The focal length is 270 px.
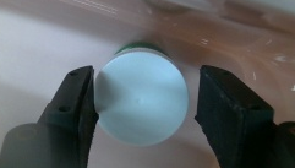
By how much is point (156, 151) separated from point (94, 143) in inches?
1.56

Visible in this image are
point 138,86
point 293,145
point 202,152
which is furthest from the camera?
point 202,152

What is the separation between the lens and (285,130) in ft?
0.238

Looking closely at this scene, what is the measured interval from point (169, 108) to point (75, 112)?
0.108 feet

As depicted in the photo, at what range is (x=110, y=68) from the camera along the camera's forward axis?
0.089 metres

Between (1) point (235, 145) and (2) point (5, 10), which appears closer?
(1) point (235, 145)

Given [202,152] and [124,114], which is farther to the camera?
[202,152]

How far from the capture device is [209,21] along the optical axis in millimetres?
153

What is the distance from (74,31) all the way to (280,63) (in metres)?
0.126

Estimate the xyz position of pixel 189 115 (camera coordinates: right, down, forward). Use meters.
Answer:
(0.025, 0.020, 0.170)

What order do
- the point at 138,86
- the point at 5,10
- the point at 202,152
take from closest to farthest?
the point at 138,86, the point at 5,10, the point at 202,152

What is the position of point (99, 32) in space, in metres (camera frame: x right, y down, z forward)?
(-0.029, -0.031, 0.158)

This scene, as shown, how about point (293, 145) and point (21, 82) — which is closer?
point (293, 145)

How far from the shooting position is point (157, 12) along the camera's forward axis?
15.4 cm

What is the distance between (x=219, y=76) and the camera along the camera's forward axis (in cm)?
9.5

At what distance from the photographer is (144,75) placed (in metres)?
0.089

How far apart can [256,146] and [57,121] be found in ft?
0.181

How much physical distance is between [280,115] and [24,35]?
0.166 meters

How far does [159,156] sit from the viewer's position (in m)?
0.175

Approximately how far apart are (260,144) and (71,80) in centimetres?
6.1

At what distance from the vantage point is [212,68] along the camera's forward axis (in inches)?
4.08

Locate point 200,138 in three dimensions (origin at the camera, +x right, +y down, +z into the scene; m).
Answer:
(0.033, 0.034, 0.173)

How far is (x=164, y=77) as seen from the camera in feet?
0.294
